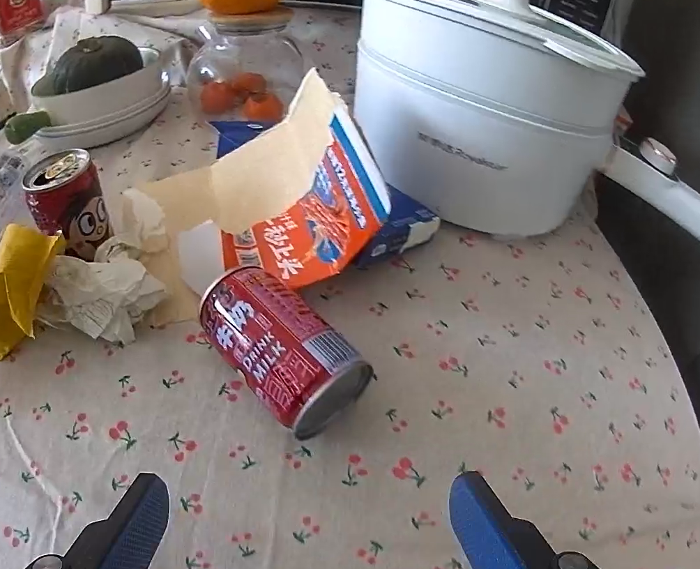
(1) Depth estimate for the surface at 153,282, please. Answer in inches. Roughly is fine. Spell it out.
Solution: nine inches
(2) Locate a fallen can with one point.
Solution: 284,349
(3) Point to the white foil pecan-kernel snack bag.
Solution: no white foil pecan-kernel snack bag in this image
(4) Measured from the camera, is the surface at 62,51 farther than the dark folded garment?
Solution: not in frame
